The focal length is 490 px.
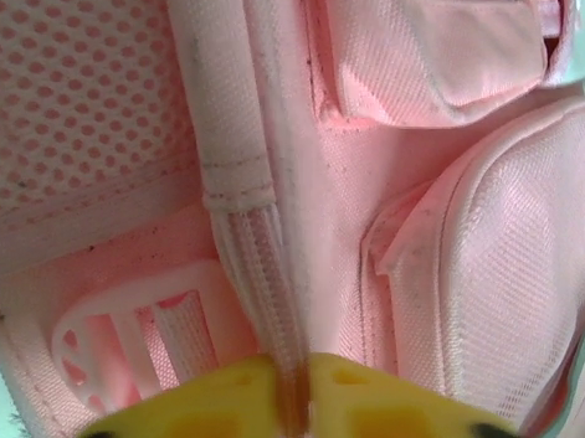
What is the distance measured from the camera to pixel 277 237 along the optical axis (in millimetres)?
83

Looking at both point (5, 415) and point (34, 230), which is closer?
point (34, 230)

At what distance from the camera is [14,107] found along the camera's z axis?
0.075 m

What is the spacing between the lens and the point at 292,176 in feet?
0.275

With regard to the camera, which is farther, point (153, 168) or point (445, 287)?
point (445, 287)

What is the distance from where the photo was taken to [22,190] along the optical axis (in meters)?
0.078

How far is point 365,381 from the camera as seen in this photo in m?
0.078

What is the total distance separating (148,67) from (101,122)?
12mm

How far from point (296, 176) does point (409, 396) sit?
39 millimetres

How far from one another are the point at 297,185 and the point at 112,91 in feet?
0.117

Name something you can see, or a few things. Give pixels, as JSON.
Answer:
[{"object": "ribbed pink-white zipper band", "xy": [255, 259]}]

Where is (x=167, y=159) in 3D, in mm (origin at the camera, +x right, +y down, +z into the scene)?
(-23, -11, 89)

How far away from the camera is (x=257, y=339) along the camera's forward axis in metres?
0.087

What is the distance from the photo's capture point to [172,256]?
0.315ft

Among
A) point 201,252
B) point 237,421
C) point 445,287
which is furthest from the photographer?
point 445,287

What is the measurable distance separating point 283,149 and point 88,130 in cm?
3.3

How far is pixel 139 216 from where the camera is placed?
0.291 ft

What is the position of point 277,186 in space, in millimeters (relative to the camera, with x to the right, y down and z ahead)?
(-3, -6, 83)
